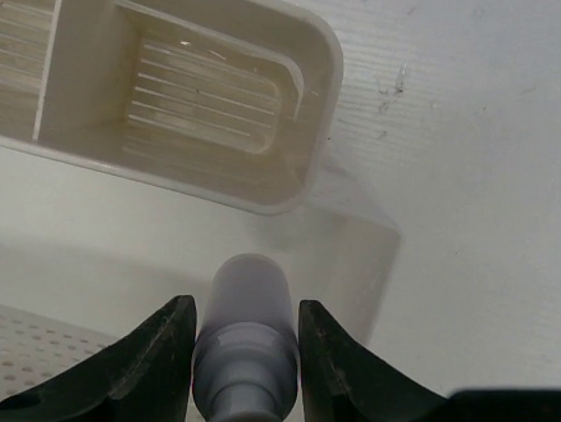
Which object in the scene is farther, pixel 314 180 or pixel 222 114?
pixel 222 114

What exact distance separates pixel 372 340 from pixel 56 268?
16.7 centimetres

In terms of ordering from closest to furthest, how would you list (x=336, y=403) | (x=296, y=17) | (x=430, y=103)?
1. (x=336, y=403)
2. (x=296, y=17)
3. (x=430, y=103)

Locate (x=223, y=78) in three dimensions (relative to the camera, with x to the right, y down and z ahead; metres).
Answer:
(-0.023, -0.052, 0.204)

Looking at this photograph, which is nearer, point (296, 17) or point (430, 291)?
point (296, 17)

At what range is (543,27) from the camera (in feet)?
0.755

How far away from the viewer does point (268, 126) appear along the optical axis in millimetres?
212

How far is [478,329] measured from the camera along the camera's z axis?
0.848 feet

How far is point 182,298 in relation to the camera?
0.473 ft

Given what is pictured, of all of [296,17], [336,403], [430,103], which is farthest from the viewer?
[430,103]

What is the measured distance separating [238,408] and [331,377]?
2.7 centimetres

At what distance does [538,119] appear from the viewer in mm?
238

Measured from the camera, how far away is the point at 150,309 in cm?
25.5

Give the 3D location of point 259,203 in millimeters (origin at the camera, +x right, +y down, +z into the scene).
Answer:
(-5, -2, 112)

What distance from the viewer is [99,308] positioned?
10.06 inches

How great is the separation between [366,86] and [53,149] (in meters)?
0.163

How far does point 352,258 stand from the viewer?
249 mm

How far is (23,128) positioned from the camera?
115mm

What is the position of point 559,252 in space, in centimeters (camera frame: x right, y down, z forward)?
(13.8, 2.0, 25.0)

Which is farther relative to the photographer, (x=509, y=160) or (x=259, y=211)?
(x=509, y=160)

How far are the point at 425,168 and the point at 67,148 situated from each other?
6.95 inches

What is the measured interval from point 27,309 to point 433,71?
0.234 m

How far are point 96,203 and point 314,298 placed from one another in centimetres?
11.8
